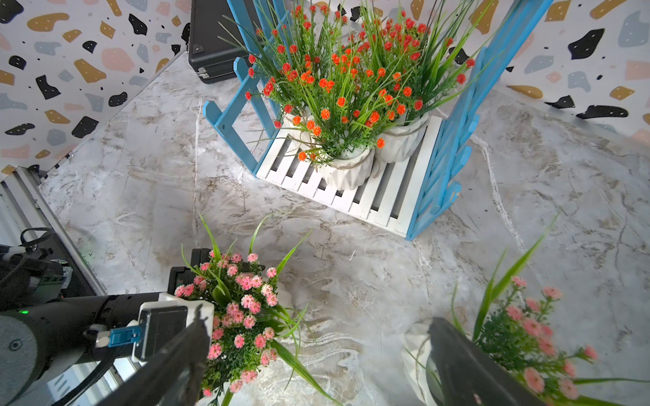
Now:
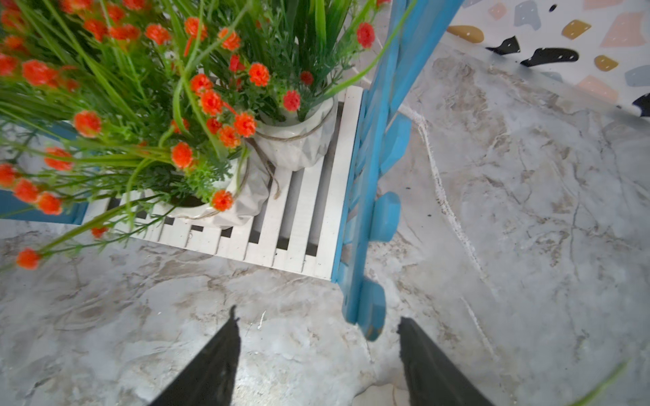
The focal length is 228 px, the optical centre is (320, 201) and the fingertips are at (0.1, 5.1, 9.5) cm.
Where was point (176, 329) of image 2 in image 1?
[296, 248]
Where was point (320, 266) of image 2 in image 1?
[399, 225]
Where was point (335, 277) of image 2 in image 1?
[410, 234]
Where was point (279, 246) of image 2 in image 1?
[372, 208]
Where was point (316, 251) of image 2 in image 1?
[397, 216]
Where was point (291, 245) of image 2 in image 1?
[381, 209]
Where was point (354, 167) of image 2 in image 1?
[431, 167]
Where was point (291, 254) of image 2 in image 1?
[381, 214]
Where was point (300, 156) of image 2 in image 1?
[398, 150]
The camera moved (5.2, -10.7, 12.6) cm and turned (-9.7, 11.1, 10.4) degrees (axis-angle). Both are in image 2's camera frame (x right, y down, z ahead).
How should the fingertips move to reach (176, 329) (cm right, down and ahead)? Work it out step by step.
Match in image 1: (296, 248)
Lens distortion: small
With the camera's turn undone = (296, 248) rotated by (9.7, -11.1, -10.4) degrees = (257, 217)
Shift in y = 217 − 329 = -112 px
Pixels from centre = 217 − 201 = 16 px
Depth = (focal length × move down − pixels from centre × move ahead) ÷ shift = (228 × (-10.7) − 16 × 12.6) ÷ (-112) = (-2439.6 − 201.6) ÷ (-112) = -2641.2 ÷ (-112) = 23.6 cm
Right of the camera ≈ -15.0 cm
Down from the camera ≈ 12.4 cm
Offset = (right, down, depth) − fingertips = (-15.0, 12.4, 23.6) − (0.1, 5.1, 9.5) = (-15.1, 7.3, 14.1) cm
Between the fingers? no
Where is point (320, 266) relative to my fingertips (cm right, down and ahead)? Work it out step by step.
Match in image 1: (399, 225)
Lens distortion: small
With the camera's turn undone = (399, 225) rotated by (9.7, -11.1, -10.4) degrees = (352, 176)
Shift in y = 176 − 266 = -90 px
Pixels from centre = 176 − 201 = -25 px
Depth = (focal length × move down − pixels from centre × move ahead) ÷ shift = (228 × (-10.7) − (-25) × 12.6) ÷ (-90) = (-2439.6 − (-315)) ÷ (-90) = -2124.6 ÷ (-90) = 23.6 cm
Right of the camera ≈ 0.0 cm
Down from the camera ≈ 6.3 cm
Offset = (right, down, depth) − fingertips = (0.0, 6.3, 23.6) − (0.1, 5.1, 9.5) = (-0.1, 1.2, 14.1) cm
Between the fingers? no
